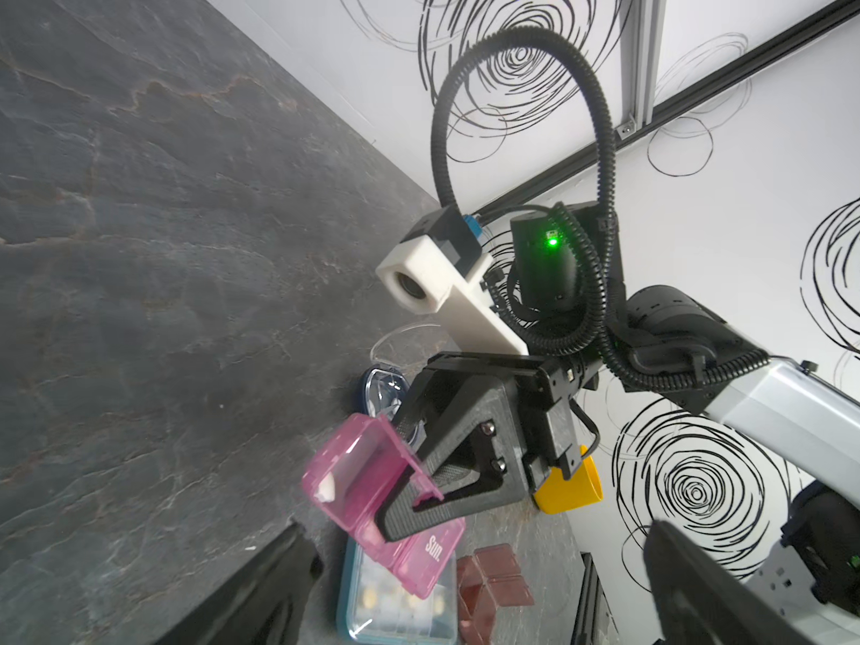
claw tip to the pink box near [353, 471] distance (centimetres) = 8
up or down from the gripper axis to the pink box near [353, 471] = down
